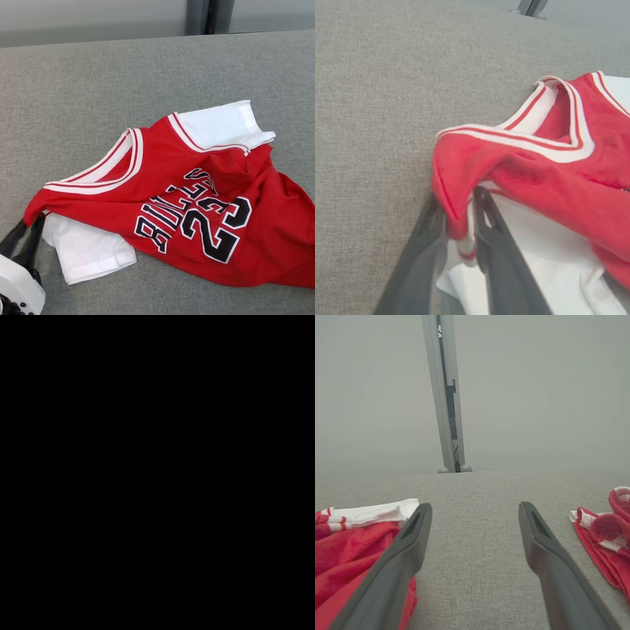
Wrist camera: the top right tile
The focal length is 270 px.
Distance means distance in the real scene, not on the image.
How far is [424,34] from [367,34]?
5.3 centimetres

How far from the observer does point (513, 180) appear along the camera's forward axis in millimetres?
121

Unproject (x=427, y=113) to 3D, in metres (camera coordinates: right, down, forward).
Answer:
(-0.034, -0.033, 0.203)

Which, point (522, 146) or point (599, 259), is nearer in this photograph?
point (522, 146)

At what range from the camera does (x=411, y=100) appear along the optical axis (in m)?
0.206

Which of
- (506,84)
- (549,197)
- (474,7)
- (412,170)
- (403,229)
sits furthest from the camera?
(474,7)

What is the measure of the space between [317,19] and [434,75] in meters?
0.114

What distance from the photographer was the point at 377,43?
0.767ft

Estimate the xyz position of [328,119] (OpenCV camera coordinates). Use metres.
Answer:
(-0.096, -0.025, 0.176)

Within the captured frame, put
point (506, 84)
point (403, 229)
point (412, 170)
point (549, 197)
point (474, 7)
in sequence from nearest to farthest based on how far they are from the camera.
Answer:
1. point (549, 197)
2. point (403, 229)
3. point (412, 170)
4. point (506, 84)
5. point (474, 7)

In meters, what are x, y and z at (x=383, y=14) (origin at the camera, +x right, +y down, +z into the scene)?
(-0.087, -0.141, 0.267)

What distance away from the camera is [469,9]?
13.10 inches

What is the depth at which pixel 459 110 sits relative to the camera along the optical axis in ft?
0.704

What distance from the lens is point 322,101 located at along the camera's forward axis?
0.182 meters

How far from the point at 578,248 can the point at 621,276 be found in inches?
1.19

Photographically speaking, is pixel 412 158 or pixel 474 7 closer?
pixel 412 158

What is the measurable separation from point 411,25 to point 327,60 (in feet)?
0.317

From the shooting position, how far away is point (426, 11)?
0.296 m

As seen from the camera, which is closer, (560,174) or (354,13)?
(560,174)

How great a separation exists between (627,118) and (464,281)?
0.619ft

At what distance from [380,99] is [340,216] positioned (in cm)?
9.2

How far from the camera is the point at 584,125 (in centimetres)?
21.0

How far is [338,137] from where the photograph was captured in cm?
17.1
